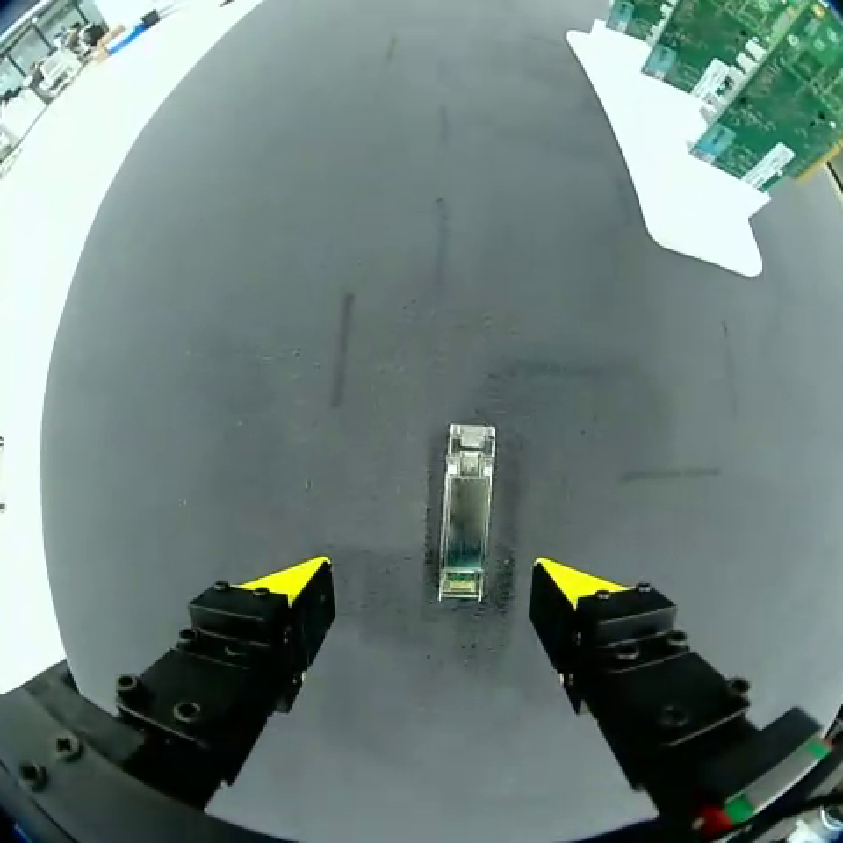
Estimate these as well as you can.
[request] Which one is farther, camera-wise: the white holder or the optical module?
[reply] white holder
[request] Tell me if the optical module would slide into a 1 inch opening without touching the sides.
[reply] Yes.
